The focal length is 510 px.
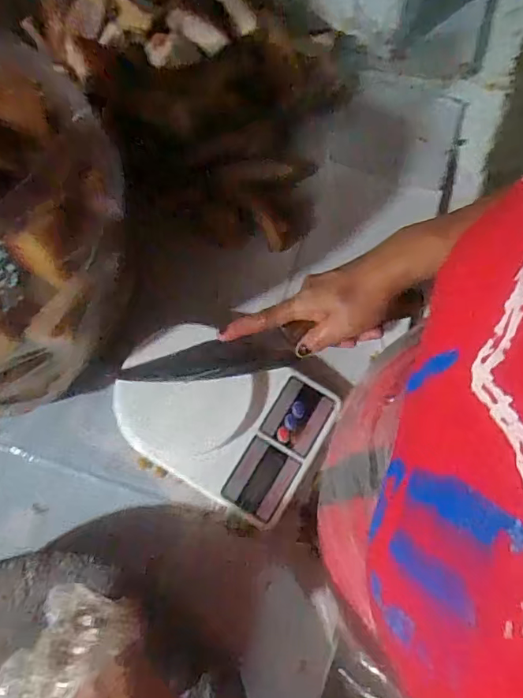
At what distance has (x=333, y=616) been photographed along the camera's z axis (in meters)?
0.47

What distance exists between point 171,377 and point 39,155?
228 mm

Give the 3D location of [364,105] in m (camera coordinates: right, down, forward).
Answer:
(0.134, -0.319, 0.664)

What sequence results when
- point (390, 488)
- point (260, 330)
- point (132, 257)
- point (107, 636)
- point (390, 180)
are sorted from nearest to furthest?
point (390, 488), point (107, 636), point (260, 330), point (132, 257), point (390, 180)

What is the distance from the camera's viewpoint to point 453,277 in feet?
0.85

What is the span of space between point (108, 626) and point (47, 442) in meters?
0.24

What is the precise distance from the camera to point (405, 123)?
663mm

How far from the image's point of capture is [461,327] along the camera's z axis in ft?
0.80

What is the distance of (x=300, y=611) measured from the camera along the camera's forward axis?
0.48 m

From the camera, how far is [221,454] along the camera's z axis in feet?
1.69

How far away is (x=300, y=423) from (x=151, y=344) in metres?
0.17

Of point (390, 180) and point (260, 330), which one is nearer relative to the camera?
point (260, 330)

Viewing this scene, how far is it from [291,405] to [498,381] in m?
0.34

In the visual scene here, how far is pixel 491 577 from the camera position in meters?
0.17

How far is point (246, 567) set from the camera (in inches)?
19.35

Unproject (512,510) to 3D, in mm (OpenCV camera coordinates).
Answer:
(88, 57, 178)

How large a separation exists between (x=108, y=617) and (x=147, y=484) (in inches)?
6.41

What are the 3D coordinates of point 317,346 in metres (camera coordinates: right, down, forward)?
(0.048, -0.002, 0.436)

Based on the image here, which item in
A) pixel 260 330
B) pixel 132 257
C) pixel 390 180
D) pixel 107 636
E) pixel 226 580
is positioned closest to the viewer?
pixel 107 636

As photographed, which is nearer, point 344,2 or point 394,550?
point 394,550

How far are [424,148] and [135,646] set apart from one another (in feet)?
2.02

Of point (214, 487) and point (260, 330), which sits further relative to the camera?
point (214, 487)

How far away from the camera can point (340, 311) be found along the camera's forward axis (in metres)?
0.41
